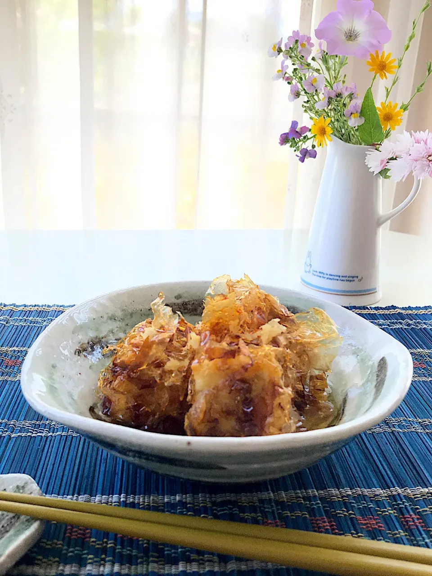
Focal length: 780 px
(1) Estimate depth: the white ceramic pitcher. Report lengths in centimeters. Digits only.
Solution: 60.1
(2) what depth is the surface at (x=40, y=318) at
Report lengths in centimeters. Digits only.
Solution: 55.8
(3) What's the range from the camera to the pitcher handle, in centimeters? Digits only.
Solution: 61.2
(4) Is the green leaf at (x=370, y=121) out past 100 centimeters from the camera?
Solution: no
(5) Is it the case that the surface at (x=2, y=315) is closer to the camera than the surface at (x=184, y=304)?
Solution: no
